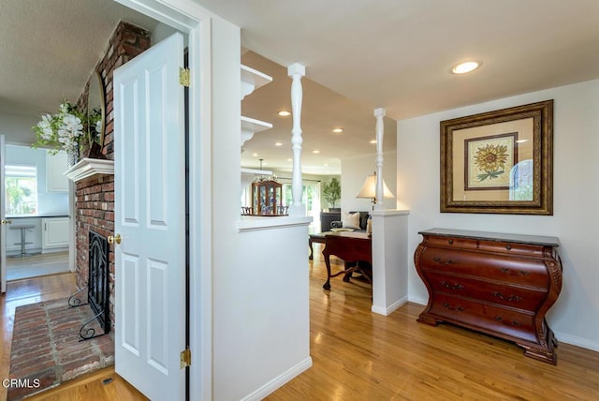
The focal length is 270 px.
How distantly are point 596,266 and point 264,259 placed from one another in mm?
2650

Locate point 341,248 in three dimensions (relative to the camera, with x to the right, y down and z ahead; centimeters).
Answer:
(54, 62, 352)

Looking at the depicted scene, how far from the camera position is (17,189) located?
5871 mm

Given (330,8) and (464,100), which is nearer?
(330,8)

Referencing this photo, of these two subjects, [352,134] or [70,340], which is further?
[352,134]

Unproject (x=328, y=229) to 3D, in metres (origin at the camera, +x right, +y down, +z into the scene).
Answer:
(0.85, 0.85, 8.16)

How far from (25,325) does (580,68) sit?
15.8 feet

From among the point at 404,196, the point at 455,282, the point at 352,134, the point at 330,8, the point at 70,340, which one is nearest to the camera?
the point at 330,8

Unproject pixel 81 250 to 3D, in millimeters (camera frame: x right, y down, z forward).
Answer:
(-2416, 556, 3025)

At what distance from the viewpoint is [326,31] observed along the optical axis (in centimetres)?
153

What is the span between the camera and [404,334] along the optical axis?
240 centimetres

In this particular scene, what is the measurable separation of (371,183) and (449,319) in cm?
168

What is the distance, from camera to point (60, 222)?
595cm

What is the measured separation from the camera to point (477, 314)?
234 cm

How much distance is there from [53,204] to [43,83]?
15.6 ft

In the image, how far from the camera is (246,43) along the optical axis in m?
1.65

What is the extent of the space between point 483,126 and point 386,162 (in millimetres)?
3884

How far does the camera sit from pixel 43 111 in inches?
139

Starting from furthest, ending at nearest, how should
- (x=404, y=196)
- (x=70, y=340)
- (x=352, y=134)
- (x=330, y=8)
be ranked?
(x=352, y=134), (x=404, y=196), (x=70, y=340), (x=330, y=8)

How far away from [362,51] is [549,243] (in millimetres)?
1953

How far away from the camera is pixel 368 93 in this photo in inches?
95.6

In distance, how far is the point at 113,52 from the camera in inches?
77.6

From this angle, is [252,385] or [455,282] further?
[455,282]
